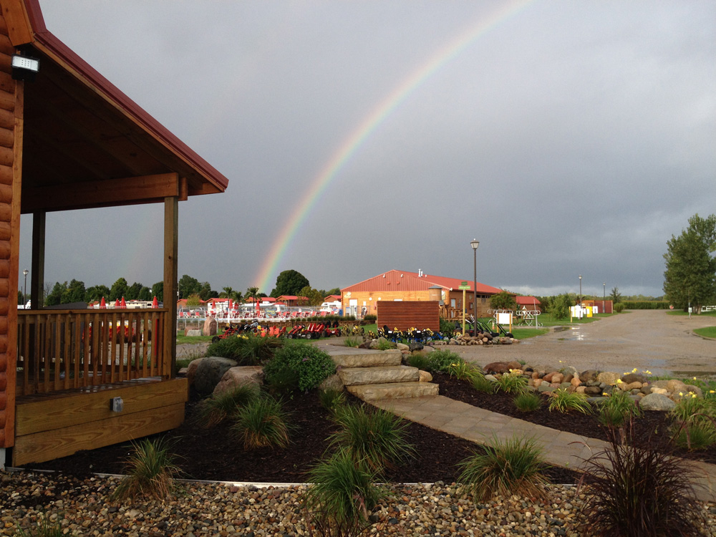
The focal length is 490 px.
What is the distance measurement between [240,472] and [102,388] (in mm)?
2171

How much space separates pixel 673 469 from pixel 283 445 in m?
3.36

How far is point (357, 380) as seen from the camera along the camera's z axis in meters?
7.15

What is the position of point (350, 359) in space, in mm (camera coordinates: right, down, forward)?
(-114, 1374, 7500)

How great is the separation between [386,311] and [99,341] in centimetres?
1519

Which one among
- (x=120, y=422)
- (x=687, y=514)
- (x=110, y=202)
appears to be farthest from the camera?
(x=110, y=202)

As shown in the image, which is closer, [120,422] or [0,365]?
[0,365]

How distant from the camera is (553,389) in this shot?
7.72m

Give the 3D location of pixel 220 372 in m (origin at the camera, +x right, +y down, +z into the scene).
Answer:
(-2.16, 1.63, 7.74)

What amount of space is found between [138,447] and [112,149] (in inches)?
151

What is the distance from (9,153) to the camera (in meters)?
4.54

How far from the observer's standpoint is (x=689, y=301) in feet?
185

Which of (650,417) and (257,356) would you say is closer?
(650,417)

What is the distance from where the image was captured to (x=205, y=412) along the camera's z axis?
611 cm

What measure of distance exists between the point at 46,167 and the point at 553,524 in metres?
7.85

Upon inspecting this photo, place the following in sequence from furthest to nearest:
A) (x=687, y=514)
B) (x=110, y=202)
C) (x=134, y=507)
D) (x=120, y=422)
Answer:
(x=110, y=202)
(x=120, y=422)
(x=134, y=507)
(x=687, y=514)

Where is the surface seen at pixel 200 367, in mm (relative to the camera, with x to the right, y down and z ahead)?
(-2537, 1601, 7980)

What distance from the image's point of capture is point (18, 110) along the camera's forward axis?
4609 millimetres

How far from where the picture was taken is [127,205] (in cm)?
762

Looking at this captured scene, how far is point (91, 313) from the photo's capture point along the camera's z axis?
5.48 metres

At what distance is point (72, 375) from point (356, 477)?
201 inches

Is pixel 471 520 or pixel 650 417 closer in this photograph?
pixel 471 520

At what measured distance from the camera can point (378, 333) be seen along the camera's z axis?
62.2 ft
